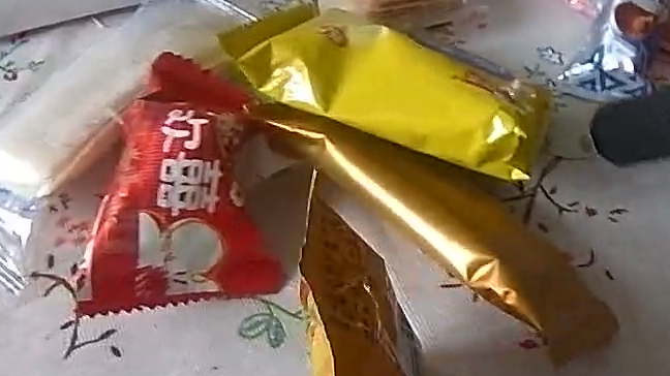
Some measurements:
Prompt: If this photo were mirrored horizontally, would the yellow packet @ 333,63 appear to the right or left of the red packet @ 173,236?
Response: Left

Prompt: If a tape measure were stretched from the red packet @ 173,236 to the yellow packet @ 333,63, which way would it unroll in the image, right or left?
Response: Right

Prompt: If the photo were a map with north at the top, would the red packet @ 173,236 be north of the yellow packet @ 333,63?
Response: No

